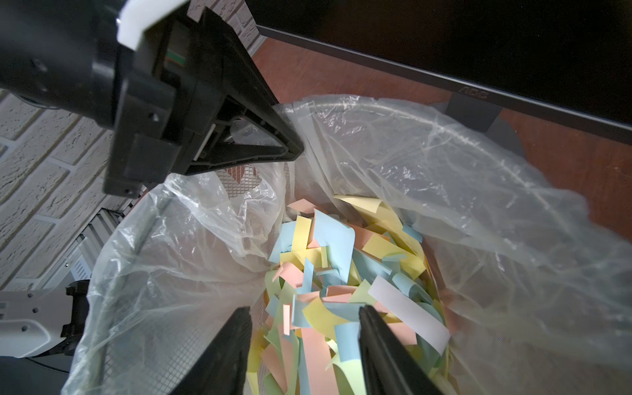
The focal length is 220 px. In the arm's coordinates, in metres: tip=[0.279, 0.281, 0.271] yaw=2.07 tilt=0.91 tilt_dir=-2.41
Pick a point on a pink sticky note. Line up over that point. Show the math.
Pink sticky note: pixel (321, 376)
Where the gripper would land: (340, 310)
Error right in the picture: about -0.014 m
Error up in the picture: about -0.040 m
Picture right, in the arm's axes = (cos(yaw), sin(yaw)) = (cos(2.07), sin(2.07)) = (-0.479, 0.878)
Picture up, in the arm's axes = (-sin(yaw), cos(yaw)) = (-0.878, -0.479)
Move = error right * picture right + error up * picture up = -0.014 * (-0.479, 0.878) + (-0.040) * (-0.878, -0.479) = (0.042, 0.007) m
Goal = tip + move = (0.279, 0.281) + (0.042, 0.007) = (0.321, 0.288) m
Length of the move = sqrt(0.042^2 + 0.007^2) = 0.043 m
Lined up already (within 0.02 m)? 0.043 >= 0.02, so no
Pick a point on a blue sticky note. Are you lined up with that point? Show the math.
Blue sticky note: pixel (347, 331)
Where the gripper would land: (340, 310)
Error right in the picture: about 0.007 m
Error up in the picture: about -0.012 m
Picture right, in the arm's axes = (cos(yaw), sin(yaw)) = (cos(2.07), sin(2.07)) = (-0.479, 0.878)
Picture up, in the arm's axes = (-sin(yaw), cos(yaw)) = (-0.878, -0.479)
Move = error right * picture right + error up * picture up = 0.007 * (-0.479, 0.878) + (-0.012) * (-0.878, -0.479) = (0.007, 0.012) m
Goal = tip + move = (0.279, 0.281) + (0.007, 0.012) = (0.286, 0.293) m
Length of the move = sqrt(0.007^2 + 0.012^2) = 0.014 m
Lined up (within 0.02 m)? 0.014 < 0.02, so yes
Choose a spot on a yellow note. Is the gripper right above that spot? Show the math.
Yellow note: pixel (303, 223)
Where the gripper would land: (340, 310)
Error right in the picture: about -0.034 m
Error up in the picture: about 0.073 m
Picture right, in the arm's axes = (cos(yaw), sin(yaw)) = (cos(2.07), sin(2.07)) = (-0.479, 0.878)
Picture up, in the arm's axes = (-sin(yaw), cos(yaw)) = (-0.878, -0.479)
Move = error right * picture right + error up * picture up = -0.034 * (-0.479, 0.878) + 0.073 * (-0.878, -0.479) = (-0.048, -0.065) m
Goal = tip + move = (0.279, 0.281) + (-0.048, -0.065) = (0.231, 0.216) m
Length of the move = sqrt((-0.048)^2 + (-0.065)^2) = 0.081 m
Lined up (within 0.02 m)? 0.081 >= 0.02, so no
